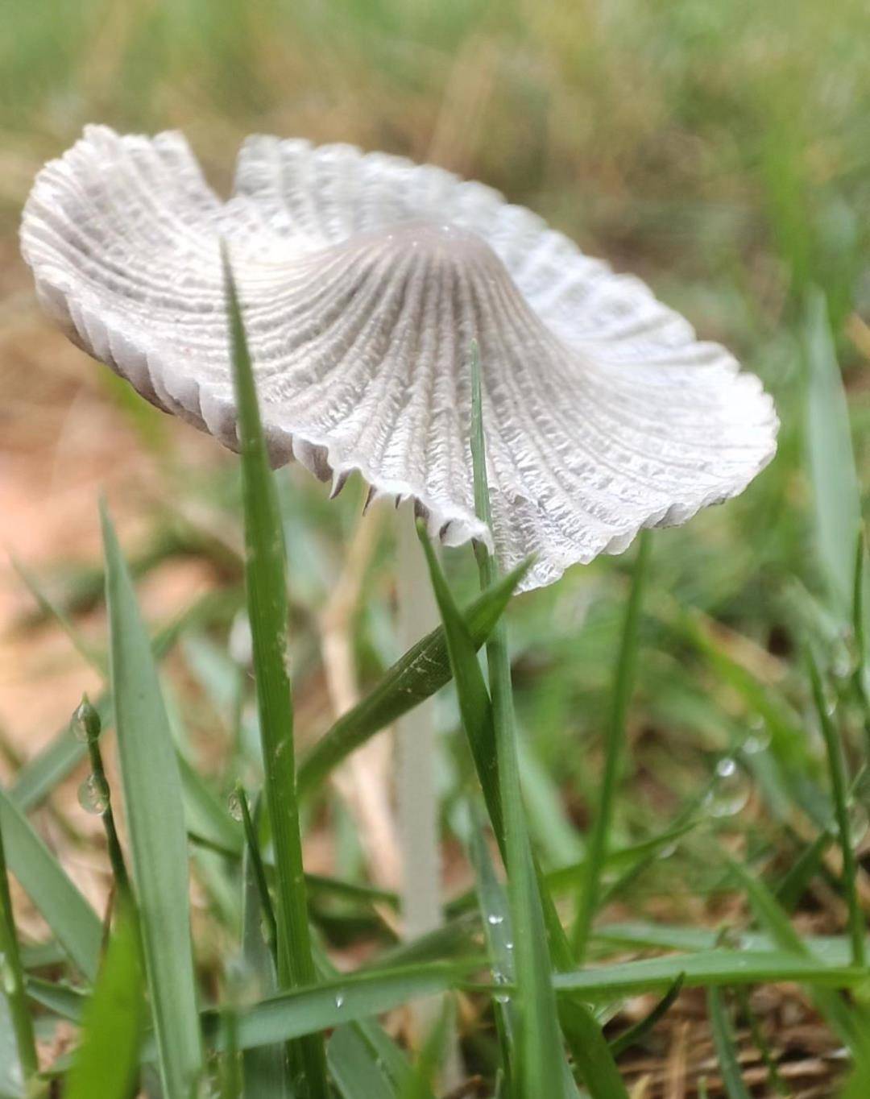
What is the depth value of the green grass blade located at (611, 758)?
6.8 cm

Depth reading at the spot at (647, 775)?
8.9 cm

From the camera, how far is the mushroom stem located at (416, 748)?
7.0 cm

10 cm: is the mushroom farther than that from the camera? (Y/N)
N

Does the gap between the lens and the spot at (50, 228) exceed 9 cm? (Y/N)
N

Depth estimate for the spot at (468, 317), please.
6.7 cm

